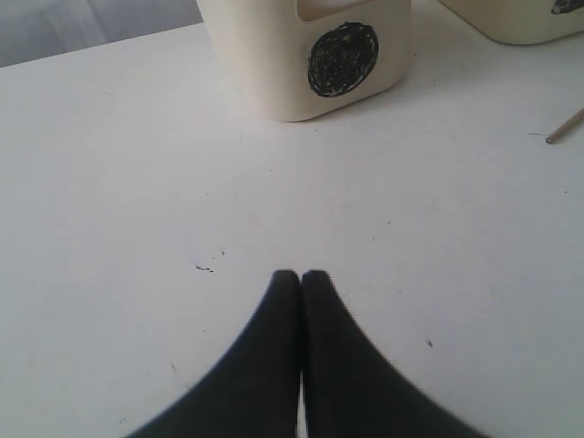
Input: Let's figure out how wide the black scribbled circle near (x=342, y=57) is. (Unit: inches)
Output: 2.7 inches
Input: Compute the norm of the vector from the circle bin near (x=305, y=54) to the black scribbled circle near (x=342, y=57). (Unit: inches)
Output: 1.4 inches
